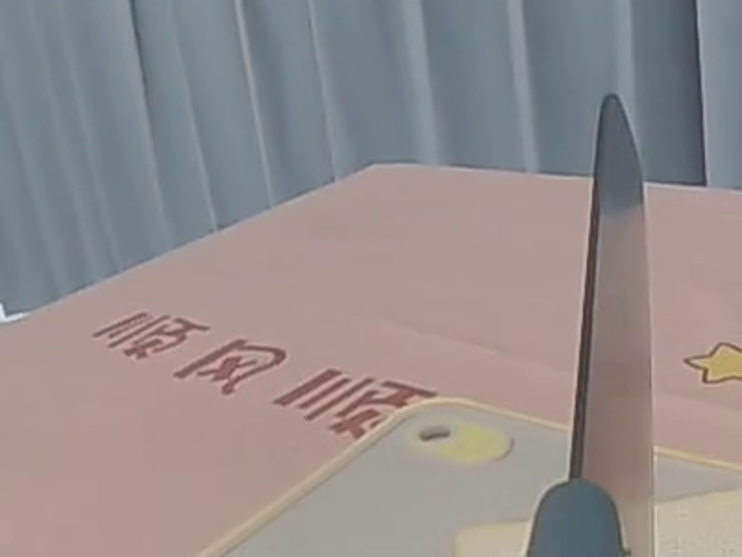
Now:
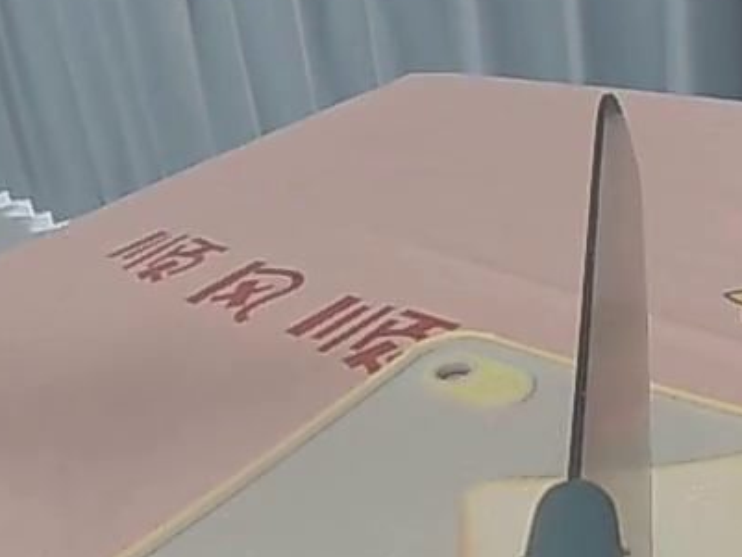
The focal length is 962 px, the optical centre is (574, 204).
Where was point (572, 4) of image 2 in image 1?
[525, 100]
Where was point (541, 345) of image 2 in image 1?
[516, 408]
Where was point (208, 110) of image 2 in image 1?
[164, 203]
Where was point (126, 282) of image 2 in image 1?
[113, 358]
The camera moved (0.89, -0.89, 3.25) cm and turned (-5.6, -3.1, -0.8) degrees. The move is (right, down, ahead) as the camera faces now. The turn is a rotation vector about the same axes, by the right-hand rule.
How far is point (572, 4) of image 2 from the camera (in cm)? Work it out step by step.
In image 1: (525, 100)
Lens distortion: small
Corrected for the turn = (525, 100) rotated by (5.6, 3.1, 0.8) degrees = (579, 3)
Shift in x = 579 - 572 = 7 px, too small to triangulate
Depth: about 125.6 cm
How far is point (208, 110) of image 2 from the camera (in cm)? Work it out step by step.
In image 1: (164, 203)
Lens distortion: too large to triangulate
Depth: about 193.8 cm
